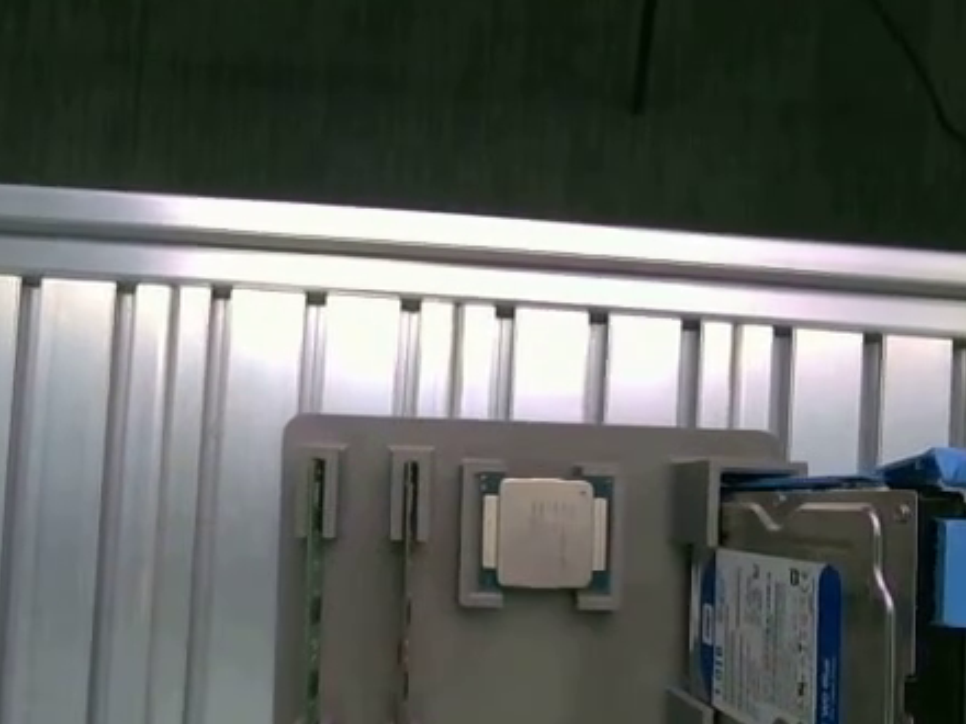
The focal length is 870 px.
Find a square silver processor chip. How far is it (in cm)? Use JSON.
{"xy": [543, 514], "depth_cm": 34.1}
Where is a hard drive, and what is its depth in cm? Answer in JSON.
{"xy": [855, 700], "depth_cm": 23.0}
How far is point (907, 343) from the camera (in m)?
0.371
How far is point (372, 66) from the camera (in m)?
1.227
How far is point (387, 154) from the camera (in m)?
1.221
